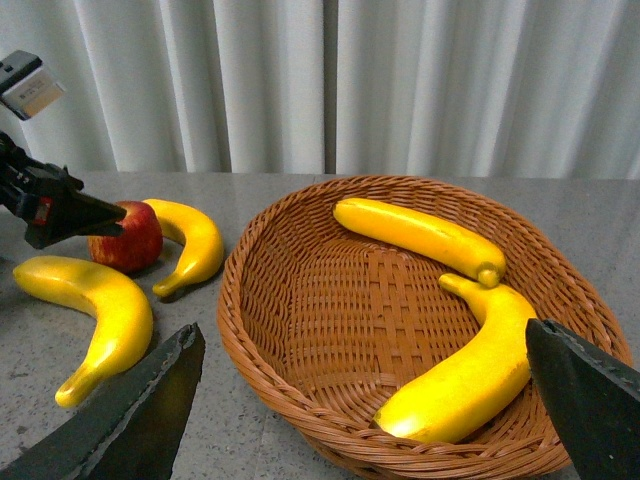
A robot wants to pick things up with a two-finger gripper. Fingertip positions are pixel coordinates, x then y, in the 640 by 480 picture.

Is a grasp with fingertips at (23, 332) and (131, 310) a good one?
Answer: No

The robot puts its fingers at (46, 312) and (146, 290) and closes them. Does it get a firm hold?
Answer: Yes

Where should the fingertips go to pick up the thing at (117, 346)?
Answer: [[72, 324], [150, 293]]

